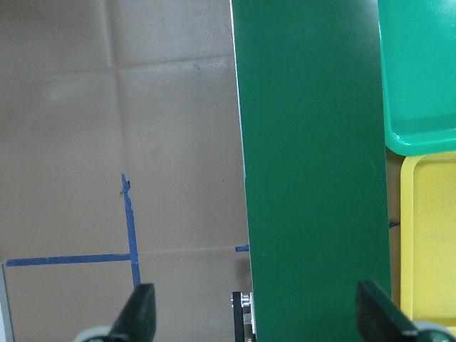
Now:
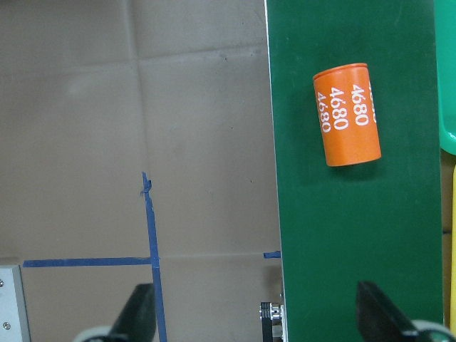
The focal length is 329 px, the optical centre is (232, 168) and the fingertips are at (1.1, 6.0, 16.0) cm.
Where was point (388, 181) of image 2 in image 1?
[343, 182]
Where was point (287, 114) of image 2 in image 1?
[254, 120]
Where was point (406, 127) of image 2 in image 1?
[357, 135]
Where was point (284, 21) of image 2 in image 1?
[249, 38]
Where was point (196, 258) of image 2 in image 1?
[173, 253]
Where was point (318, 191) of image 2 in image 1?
[283, 189]
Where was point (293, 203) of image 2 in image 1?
[259, 200]
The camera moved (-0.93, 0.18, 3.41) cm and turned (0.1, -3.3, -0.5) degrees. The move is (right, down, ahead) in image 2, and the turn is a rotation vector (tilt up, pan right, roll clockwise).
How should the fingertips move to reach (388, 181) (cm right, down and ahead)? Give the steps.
Match in image 1: (343, 182)
Lens distortion: small
Corrected for the turn = (343, 182) rotated by (-0.1, 3.3, 0.5) degrees = (364, 184)
Shift in x = 364 - 388 = -24 px
Pixels from centre = 364 - 232 = 132 px
Depth = (focal length * move right - pixels from centre * move ahead) / shift = (329 * (-0.93) - 132 * 3.41) / (-24) = (-305.97 - 450.12) / (-24) = -756.09 / (-24) = 31.5 cm
Right of the camera = (x - centre x) * depth / focal length = (388 - 232) * 31.5 / 329 = 14.9 cm
Down from the camera = (y - centre y) * depth / focal length = (181 - 168) * 31.5 / 329 = 1.2 cm
Offset = (right, down, depth) - fingertips = (14.9, 1.2, 31.5) - (1.1, 6.0, 16.0) = (13.8, -4.8, 15.5) cm
Would closing now pinch that exact spot? no
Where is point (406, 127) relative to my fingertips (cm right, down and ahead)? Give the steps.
Match in image 1: (357, 135)
Lens distortion: small
Corrected for the turn = (357, 135) rotated by (-0.1, 3.3, 0.5) degrees = (379, 136)
Shift in x = 379 - 406 = -27 px
Pixels from centre = 379 - 232 = 147 px
Depth = (focal length * move right - pixels from centre * move ahead) / shift = (329 * (-0.93) - 147 * 3.41) / (-27) = (-305.97 - 501.27) / (-27) = -807.24 / (-27) = 29.9 cm
Right of the camera = (x - centre x) * depth / focal length = (406 - 232) * 29.9 / 329 = 15.8 cm
Down from the camera = (y - centre y) * depth / focal length = (127 - 168) * 29.9 / 329 = -3.7 cm
Offset = (right, down, depth) - fingertips = (15.8, -3.7, 29.9) - (1.1, 6.0, 16.0) = (14.7, -9.7, 13.9) cm
Would closing now pinch that exact spot? no
